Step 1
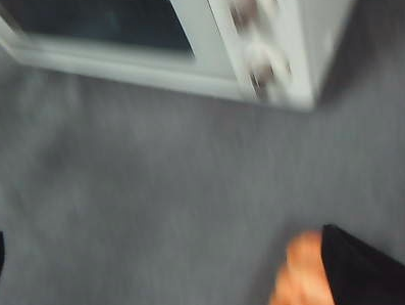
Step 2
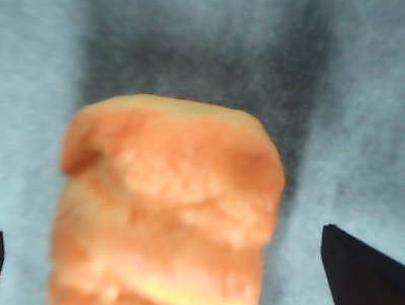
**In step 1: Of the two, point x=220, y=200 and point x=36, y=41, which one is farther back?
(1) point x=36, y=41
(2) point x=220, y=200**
1

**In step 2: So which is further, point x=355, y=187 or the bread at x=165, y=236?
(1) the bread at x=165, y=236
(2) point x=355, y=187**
2

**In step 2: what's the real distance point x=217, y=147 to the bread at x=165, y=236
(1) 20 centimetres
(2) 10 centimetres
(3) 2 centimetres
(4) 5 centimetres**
3

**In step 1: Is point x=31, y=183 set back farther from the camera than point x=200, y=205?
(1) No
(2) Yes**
2

